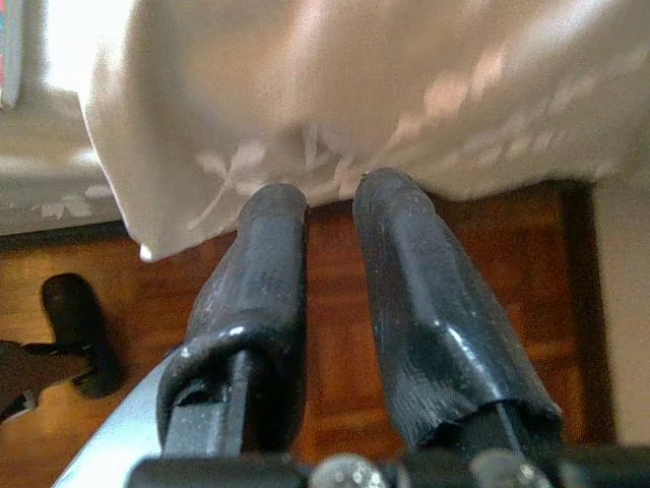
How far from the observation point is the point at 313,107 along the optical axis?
192mm

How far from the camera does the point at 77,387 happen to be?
2.107 feet

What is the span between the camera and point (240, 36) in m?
0.163

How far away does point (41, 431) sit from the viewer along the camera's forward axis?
0.644 m

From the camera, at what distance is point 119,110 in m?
0.179

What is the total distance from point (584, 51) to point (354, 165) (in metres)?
0.128

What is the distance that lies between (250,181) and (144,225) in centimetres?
6.9

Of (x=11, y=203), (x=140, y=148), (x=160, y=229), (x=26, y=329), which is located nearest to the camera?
(x=140, y=148)

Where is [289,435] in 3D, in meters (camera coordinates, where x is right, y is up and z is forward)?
(-0.006, -0.035, 0.070)

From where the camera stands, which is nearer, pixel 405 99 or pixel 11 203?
pixel 405 99

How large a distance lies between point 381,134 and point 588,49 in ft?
0.346

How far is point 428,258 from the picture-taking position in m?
0.063

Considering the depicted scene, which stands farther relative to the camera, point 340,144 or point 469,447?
point 340,144

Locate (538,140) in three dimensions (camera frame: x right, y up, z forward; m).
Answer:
(0.142, 0.063, 0.269)

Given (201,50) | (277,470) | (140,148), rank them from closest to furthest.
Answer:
(277,470) → (201,50) → (140,148)

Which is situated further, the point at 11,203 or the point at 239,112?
the point at 11,203

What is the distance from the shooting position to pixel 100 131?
18.5 cm

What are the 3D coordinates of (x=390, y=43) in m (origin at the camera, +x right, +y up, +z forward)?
(0.027, 0.081, 0.170)

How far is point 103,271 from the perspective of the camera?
64.5 centimetres

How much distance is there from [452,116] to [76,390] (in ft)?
2.320

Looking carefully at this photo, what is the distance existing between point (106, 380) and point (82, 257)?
19.8 centimetres

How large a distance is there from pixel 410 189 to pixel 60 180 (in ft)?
0.912

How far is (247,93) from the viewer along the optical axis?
18.5cm
